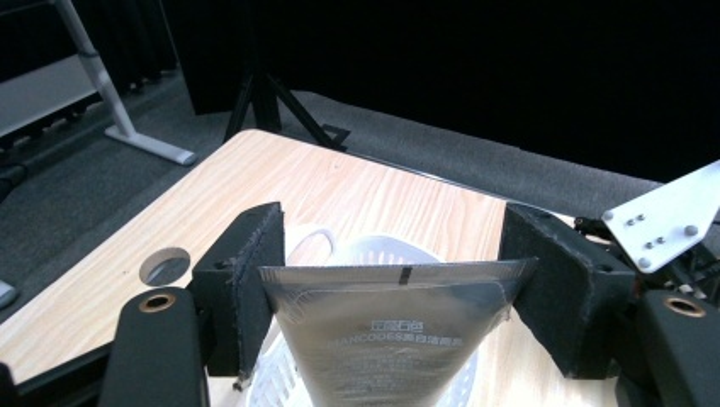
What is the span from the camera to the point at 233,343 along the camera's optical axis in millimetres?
71

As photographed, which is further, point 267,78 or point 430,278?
point 267,78

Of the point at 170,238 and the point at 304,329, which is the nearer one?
the point at 304,329

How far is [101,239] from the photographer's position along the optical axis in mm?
1281

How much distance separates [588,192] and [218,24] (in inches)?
61.09

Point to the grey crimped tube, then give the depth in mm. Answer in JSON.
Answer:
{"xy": [386, 331], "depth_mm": 77}

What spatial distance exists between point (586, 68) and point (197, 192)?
45.58 inches

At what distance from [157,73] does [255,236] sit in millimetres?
2440

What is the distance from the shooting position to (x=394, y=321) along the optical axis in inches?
2.97

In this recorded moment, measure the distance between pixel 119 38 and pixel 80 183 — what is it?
0.87 metres

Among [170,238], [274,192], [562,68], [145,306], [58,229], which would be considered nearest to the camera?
[145,306]

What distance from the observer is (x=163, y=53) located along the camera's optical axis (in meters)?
2.14

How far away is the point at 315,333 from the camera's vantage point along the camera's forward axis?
7.8cm

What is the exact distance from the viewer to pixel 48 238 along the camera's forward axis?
1.28m

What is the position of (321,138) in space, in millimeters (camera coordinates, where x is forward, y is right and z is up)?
(1575, -156, 277)

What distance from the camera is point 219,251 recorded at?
0.07m

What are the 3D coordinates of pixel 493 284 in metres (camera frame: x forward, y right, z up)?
(0.073, 0.027, -0.016)

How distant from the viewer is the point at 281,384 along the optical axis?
233 millimetres
